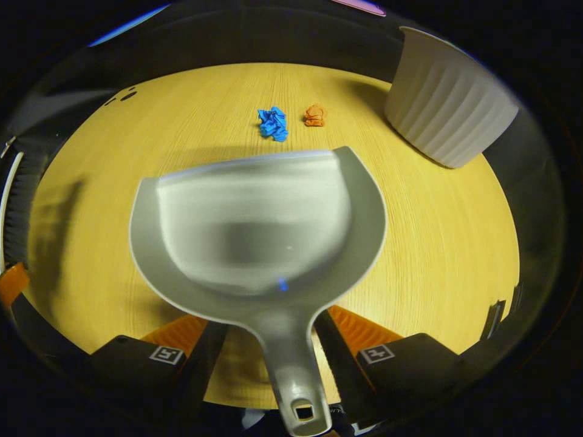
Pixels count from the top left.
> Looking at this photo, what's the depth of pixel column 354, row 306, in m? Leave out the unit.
0.142
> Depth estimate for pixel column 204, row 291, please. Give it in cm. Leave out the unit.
12.8
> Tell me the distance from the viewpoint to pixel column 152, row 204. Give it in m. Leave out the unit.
0.144
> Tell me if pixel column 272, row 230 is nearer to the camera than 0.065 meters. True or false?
false
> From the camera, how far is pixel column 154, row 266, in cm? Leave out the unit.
11.0
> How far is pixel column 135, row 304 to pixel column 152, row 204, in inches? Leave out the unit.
4.4
